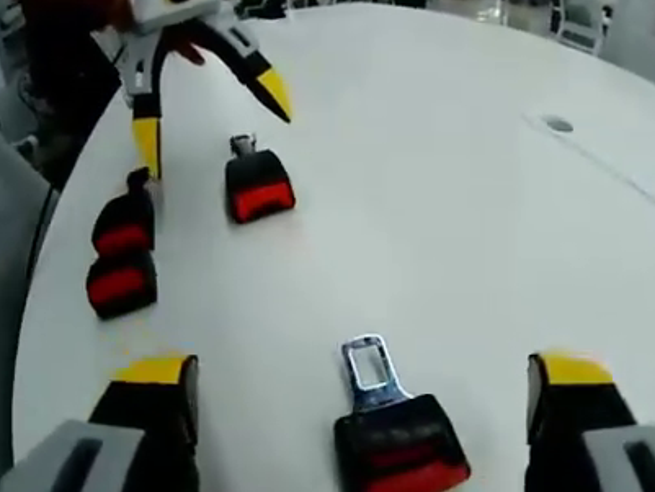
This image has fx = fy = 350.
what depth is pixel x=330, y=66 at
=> Approximately 562mm
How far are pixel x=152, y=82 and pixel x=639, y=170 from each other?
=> Approximately 498mm
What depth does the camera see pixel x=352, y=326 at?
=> Approximately 194mm
